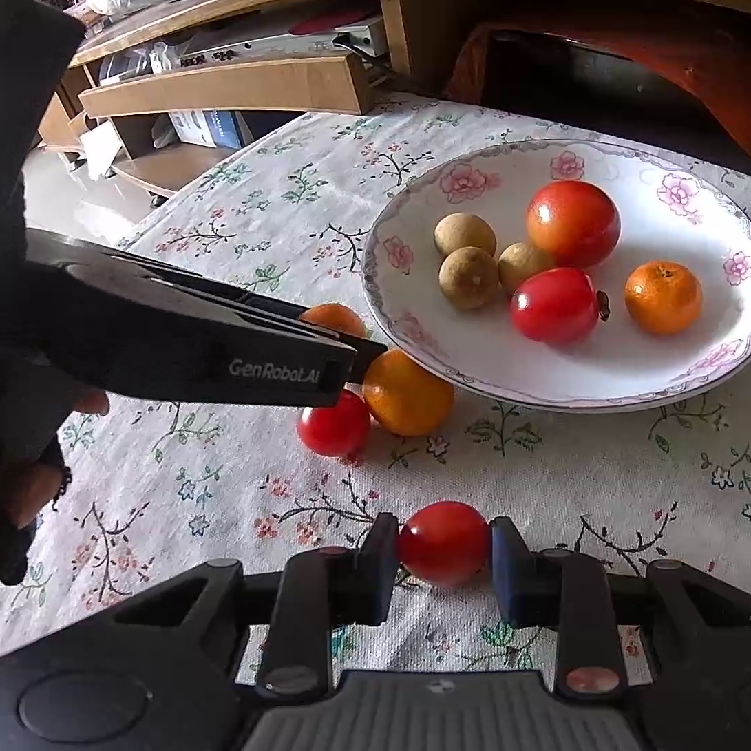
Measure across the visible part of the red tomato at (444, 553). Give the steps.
Actual size ≈ 2.3 cm
Endpoints: (444, 501), (444, 586)
Size in the image = 586 - 501 = 85 px
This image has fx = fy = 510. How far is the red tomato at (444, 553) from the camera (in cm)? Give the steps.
Distance = focal length × actual size / size in the image = 510 × 2.3 / 85 = 13.8 cm
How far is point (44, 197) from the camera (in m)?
1.343
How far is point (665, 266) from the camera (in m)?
0.189
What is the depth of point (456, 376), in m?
0.170
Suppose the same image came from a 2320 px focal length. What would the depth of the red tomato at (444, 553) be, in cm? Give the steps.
Distance = focal length × actual size / size in the image = 2320 × 2.3 / 85 = 62.8 cm
